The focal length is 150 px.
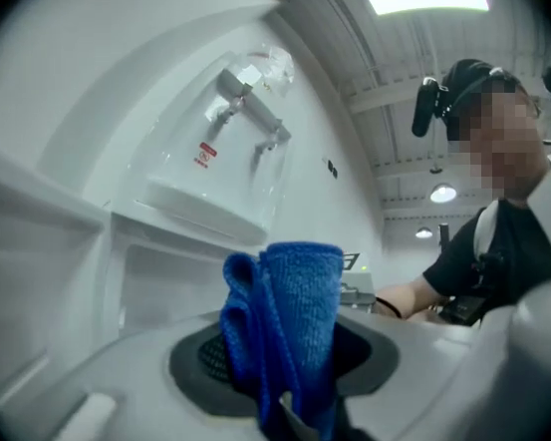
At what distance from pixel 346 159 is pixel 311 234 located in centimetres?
127.1

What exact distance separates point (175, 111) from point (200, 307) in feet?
1.476

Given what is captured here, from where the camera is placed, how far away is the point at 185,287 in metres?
0.337

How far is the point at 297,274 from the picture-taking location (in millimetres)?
66

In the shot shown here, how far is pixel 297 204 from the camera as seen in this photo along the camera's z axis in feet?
2.998

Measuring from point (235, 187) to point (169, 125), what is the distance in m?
0.160

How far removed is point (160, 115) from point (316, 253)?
0.893 ft

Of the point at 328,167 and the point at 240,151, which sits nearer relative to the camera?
the point at 240,151

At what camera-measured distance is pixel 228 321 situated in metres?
0.064

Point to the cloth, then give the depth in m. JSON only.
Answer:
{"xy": [286, 327], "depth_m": 0.061}

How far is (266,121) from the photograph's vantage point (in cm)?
36.2

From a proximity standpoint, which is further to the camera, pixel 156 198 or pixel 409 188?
pixel 409 188

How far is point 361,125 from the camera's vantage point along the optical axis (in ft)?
6.994

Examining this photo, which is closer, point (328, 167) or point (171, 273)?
point (171, 273)

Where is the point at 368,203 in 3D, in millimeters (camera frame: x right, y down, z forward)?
(1678, -337, 2499)

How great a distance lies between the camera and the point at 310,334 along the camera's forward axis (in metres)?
0.059

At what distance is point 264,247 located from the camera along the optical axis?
1.017 ft

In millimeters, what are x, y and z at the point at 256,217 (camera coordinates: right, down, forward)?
(-41, -8, 324)
